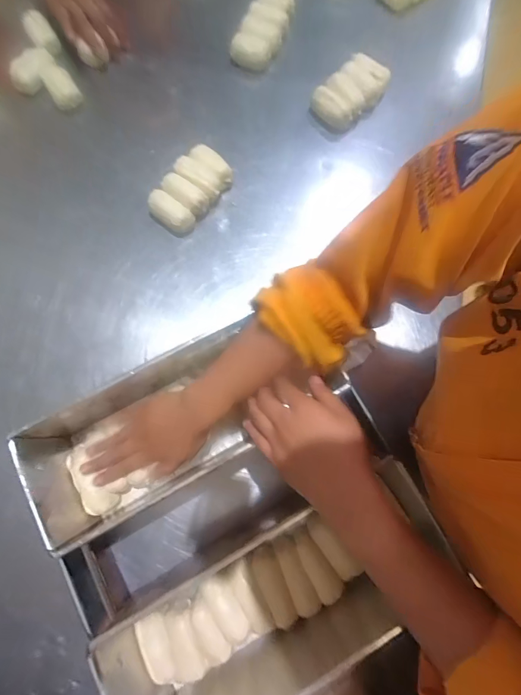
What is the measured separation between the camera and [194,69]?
2.184 feet

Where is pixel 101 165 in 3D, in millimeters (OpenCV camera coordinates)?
(-288, -331, 624)

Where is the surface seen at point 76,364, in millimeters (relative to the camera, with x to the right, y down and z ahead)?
(-298, 27, 556)

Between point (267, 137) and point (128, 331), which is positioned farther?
point (267, 137)

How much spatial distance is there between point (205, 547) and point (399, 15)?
107.2 centimetres

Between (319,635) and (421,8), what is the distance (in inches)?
44.78

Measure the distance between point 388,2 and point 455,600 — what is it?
3.313ft

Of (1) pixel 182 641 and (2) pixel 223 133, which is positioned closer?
(1) pixel 182 641

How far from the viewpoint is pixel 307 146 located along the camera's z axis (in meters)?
0.621

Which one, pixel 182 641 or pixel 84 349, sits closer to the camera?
pixel 182 641

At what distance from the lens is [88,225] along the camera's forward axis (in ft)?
1.907

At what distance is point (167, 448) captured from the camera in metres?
0.413

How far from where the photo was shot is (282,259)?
1.930ft

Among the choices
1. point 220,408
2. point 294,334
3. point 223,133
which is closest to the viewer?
point 294,334

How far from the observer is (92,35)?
2.061 ft

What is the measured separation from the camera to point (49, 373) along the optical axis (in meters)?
0.549

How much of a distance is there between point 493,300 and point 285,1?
78.5cm

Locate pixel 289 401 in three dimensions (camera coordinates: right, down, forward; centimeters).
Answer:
(2.8, 5.1, 32.5)

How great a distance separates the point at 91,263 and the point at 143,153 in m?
0.238

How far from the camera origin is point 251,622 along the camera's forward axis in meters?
0.408

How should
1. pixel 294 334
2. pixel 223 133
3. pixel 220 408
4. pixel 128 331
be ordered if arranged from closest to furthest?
pixel 294 334, pixel 220 408, pixel 128 331, pixel 223 133

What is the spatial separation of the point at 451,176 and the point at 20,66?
0.786 meters

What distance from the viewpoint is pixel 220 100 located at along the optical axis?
646 millimetres
